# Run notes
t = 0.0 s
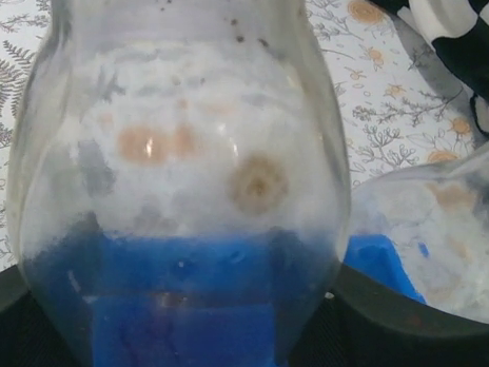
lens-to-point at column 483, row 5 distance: 39.9cm.
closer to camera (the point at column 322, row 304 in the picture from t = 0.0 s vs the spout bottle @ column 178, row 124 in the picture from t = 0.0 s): The spout bottle @ column 178, row 124 in the picture from t = 0.0 s.
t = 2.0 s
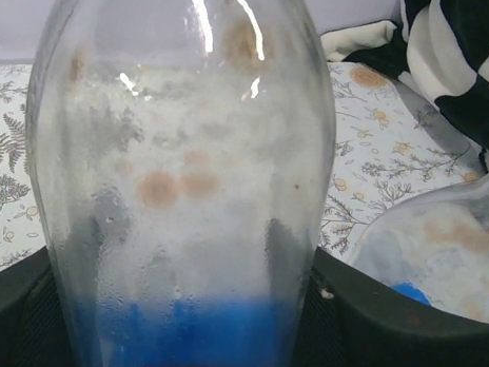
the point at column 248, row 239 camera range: 7.5cm.
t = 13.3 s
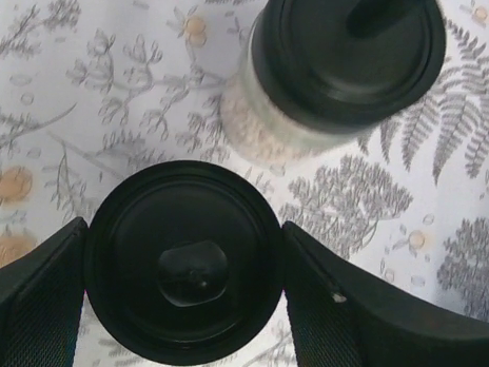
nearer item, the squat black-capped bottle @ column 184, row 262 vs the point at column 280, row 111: The squat black-capped bottle @ column 184, row 262.
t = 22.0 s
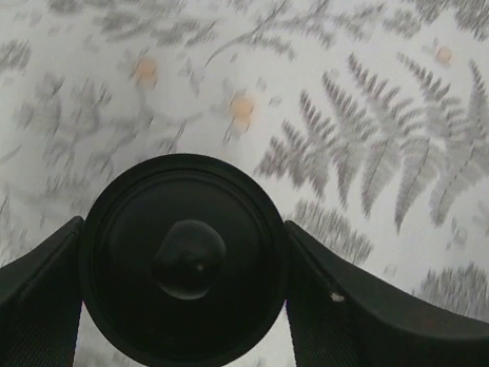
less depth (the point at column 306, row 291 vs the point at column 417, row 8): The point at column 306, row 291.
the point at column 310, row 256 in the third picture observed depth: 11.5cm.
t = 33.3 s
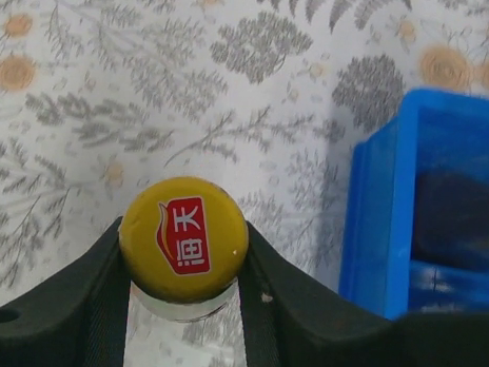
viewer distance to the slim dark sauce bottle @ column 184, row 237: 11.2cm.
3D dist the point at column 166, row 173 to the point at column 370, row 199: 13.2cm.
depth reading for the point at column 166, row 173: 30.8cm.
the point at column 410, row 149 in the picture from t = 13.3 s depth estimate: 27.0cm.
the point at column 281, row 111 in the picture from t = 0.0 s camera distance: 7.2cm.
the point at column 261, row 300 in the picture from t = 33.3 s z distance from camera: 9.3cm.
